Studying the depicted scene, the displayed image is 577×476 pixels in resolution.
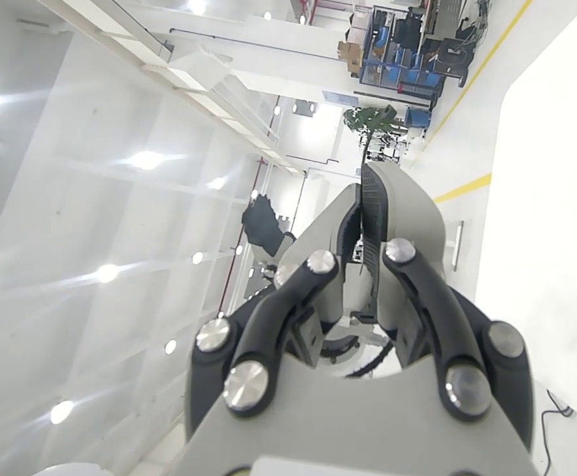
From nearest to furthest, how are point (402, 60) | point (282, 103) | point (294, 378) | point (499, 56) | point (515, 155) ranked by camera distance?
point (294, 378), point (515, 155), point (499, 56), point (402, 60), point (282, 103)

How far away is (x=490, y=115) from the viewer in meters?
2.098

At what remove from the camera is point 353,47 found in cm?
374.7

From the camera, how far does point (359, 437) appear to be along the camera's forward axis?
6.0 cm

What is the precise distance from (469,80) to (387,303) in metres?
3.929

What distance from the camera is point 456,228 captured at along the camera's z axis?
262.3cm

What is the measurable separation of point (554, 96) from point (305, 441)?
620 millimetres

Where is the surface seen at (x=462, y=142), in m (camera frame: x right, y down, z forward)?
(1.930, -1.044, 2.775)

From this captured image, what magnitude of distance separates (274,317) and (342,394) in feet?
0.076

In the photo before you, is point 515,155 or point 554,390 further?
point 515,155

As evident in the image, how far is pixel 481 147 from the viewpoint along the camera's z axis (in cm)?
223.5

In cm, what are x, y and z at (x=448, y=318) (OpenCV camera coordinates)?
(3.8, 1.9, 6.7)

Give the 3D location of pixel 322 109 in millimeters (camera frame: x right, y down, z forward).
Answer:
(833, -3185, 6781)

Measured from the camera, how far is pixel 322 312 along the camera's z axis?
0.089m

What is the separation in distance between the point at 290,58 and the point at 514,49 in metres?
3.399

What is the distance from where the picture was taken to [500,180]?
53.9 centimetres

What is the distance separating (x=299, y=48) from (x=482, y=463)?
16.960 ft

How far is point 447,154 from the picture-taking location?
326.6 cm

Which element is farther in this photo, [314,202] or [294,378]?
[314,202]

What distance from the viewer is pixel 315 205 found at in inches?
294.82

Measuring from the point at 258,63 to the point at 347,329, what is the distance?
513.2 cm

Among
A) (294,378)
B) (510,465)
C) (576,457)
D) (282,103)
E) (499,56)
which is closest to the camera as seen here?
(510,465)

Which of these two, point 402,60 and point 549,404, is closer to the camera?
point 549,404
